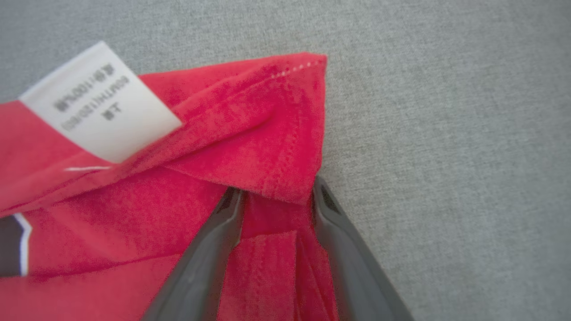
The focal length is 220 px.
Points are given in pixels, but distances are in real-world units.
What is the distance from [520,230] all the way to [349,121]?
89 mm

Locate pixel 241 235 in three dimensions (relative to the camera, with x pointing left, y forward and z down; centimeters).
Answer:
(1.9, 9.4, 3.3)

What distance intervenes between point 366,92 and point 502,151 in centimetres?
6.8

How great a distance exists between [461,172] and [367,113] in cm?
4.9

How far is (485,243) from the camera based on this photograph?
0.295ft

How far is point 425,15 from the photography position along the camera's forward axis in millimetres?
115

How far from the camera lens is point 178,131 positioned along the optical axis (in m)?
0.078

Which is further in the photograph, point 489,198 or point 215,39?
point 215,39

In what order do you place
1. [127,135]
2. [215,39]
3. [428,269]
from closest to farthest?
1. [127,135]
2. [428,269]
3. [215,39]

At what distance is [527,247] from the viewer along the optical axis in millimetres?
89

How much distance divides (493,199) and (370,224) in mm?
57

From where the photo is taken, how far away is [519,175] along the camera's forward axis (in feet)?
0.311

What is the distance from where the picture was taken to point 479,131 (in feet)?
0.325

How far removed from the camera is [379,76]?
4.17 inches

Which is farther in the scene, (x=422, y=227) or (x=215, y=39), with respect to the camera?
(x=215, y=39)

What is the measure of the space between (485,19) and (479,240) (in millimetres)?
118

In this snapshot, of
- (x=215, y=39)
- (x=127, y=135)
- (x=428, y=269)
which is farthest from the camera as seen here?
(x=215, y=39)

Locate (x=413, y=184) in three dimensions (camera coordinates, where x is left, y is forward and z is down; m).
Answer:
(-0.056, 0.095, 0.011)

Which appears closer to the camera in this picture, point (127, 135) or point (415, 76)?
point (127, 135)

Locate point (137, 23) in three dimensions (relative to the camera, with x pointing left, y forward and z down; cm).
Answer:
(8.7, 12.4, -8.0)

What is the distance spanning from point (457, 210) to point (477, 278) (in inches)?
1.16

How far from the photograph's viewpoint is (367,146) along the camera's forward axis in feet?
0.322

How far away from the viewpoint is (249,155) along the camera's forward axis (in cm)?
8.7
